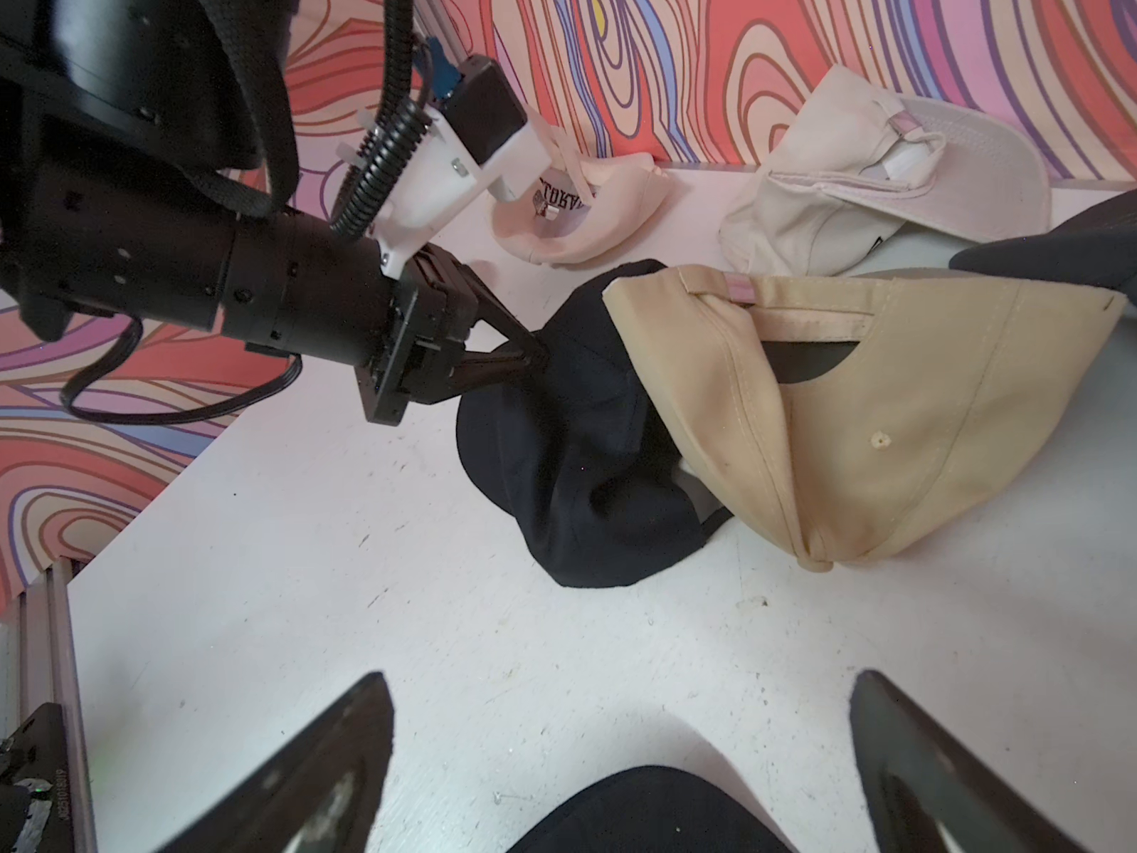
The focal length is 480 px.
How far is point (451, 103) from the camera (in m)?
0.190
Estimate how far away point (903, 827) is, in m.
0.080
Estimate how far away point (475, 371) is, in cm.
26.7
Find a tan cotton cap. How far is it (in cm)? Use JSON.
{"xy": [845, 459], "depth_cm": 24.8}
